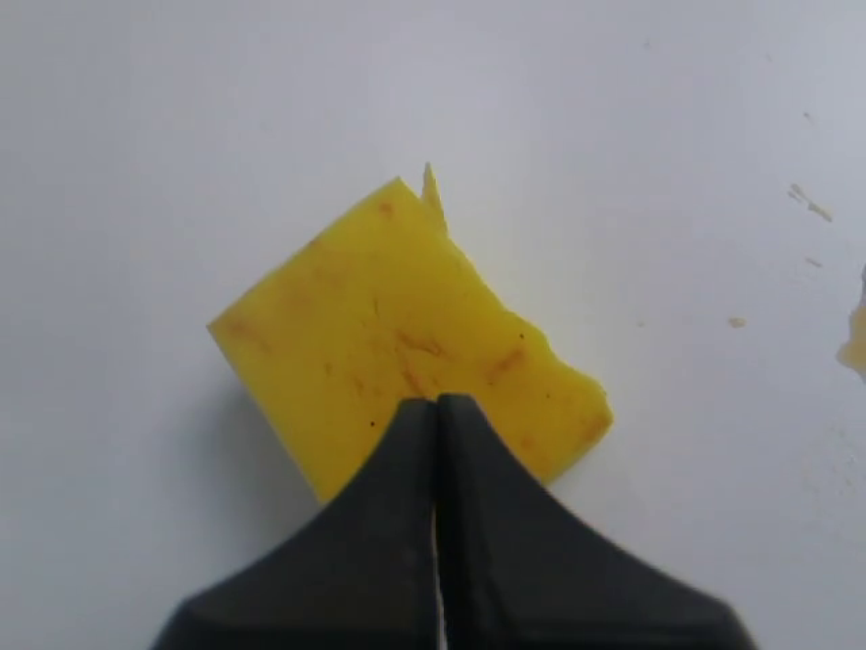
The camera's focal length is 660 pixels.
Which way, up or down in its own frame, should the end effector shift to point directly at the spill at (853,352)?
To aim directly at the spill at (853,352), the end effector must shift, in its own frame, down.
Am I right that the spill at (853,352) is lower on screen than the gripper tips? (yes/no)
No.
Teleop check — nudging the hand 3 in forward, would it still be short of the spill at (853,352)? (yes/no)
yes
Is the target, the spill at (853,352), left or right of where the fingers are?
The side of the gripper that the spill at (853,352) is on is the right.
